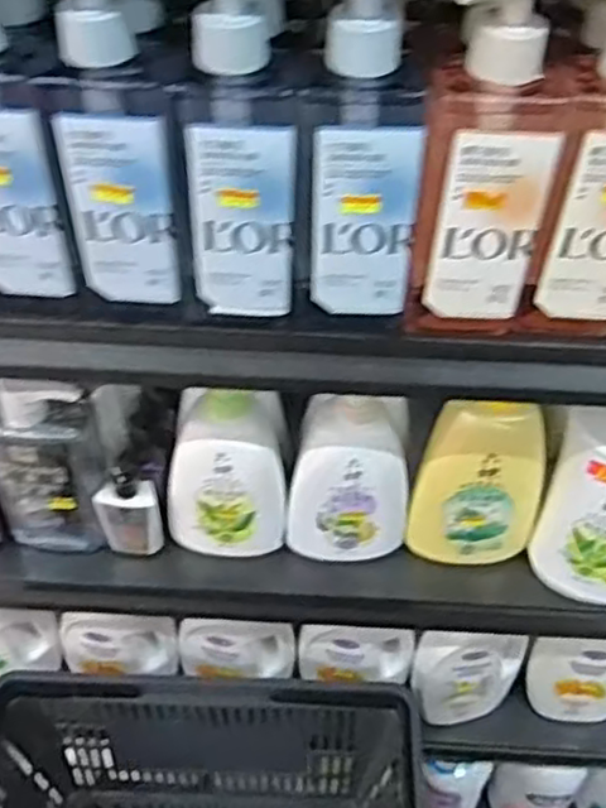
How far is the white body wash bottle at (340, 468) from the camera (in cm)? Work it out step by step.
Edge pixels: (347, 395), (347, 563)
Real size ≈ 14.9 cm
Size in pixels = 563 - 395 = 168 px
Focal length ≈ 850 px
Depth = focal length × real size / size in pixels = 850 × 14.9 / 168 = 75.4 cm
